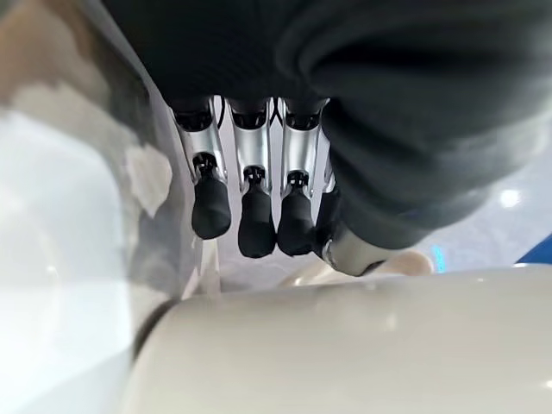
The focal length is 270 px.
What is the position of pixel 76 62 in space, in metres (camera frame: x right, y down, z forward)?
(-0.050, -0.040, 0.065)

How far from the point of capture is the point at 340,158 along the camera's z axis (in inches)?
2.64

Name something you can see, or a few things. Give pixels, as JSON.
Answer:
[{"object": "cup wall", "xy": [363, 344]}]

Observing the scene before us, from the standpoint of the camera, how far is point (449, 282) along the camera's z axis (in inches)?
3.58

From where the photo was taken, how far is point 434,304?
0.273 ft

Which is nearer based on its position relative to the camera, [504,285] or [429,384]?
[429,384]

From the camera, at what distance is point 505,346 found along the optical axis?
0.07 metres

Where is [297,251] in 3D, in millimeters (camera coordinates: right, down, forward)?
(7, 13, 124)

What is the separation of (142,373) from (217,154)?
9.1cm

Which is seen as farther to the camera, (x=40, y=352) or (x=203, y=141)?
(x=203, y=141)

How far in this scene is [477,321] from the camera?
0.258 feet

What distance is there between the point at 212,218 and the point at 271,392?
7.0cm

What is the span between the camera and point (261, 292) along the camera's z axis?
10.1 centimetres

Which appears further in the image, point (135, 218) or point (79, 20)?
point (135, 218)

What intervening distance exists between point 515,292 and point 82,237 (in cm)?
12.7

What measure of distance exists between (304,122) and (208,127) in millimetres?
41

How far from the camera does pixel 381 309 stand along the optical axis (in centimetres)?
8.3

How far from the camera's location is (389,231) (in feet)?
0.24
